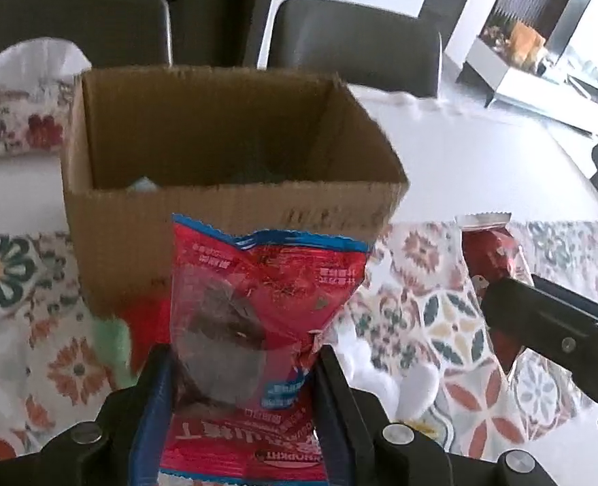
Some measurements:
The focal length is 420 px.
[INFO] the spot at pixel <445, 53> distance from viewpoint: 280.9 centimetres.
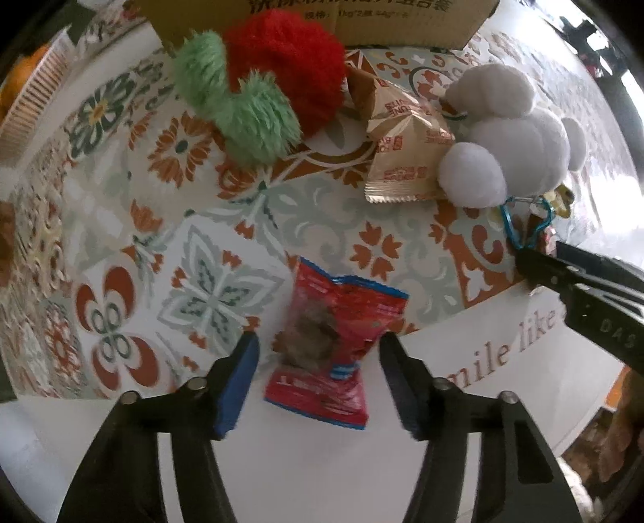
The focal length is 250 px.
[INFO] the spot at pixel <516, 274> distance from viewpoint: 13.4 centimetres.
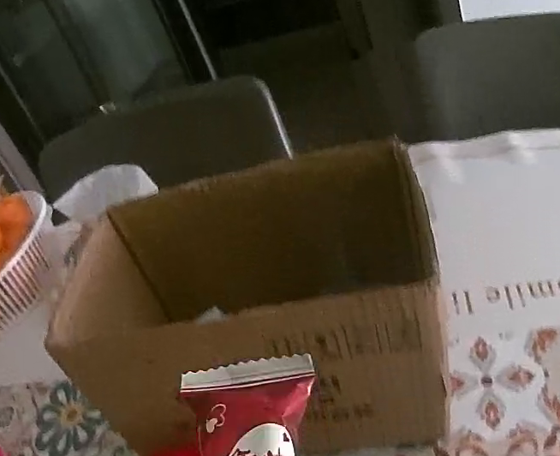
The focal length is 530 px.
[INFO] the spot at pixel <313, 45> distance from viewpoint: 295.5 centimetres.
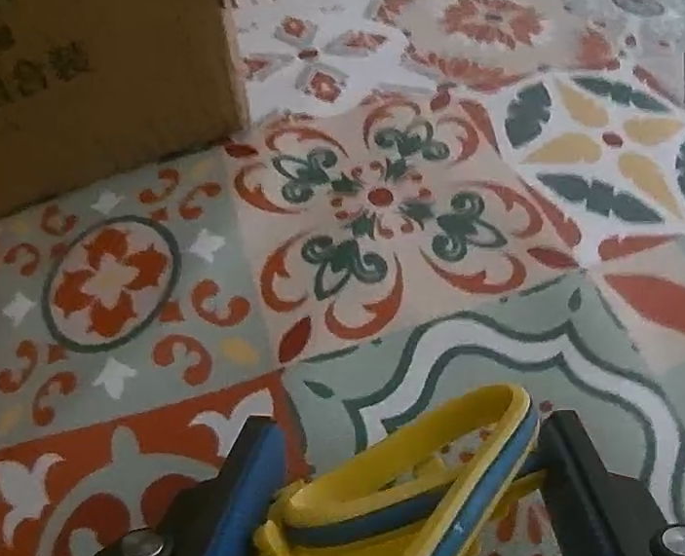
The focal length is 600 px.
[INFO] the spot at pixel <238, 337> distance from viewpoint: 16.5 centimetres.
